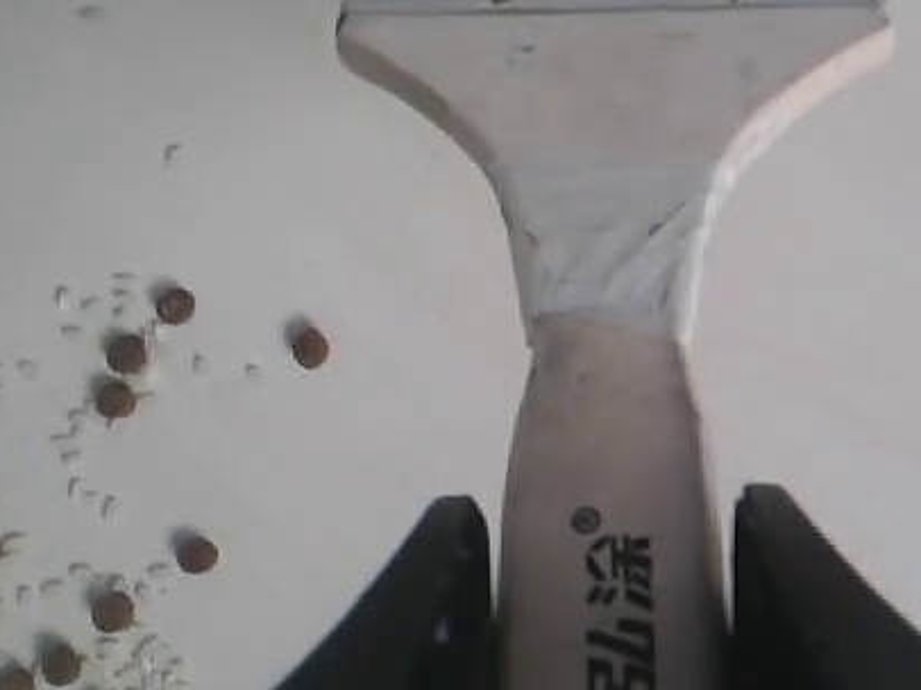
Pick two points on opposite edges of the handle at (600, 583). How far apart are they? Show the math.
True size ≈ 2.2 cm
Endpoints: (500, 583), (720, 583)
Apparent size = 720 - 500 = 220 px
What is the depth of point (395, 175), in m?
0.235
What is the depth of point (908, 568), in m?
0.241
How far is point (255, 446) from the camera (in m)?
0.237
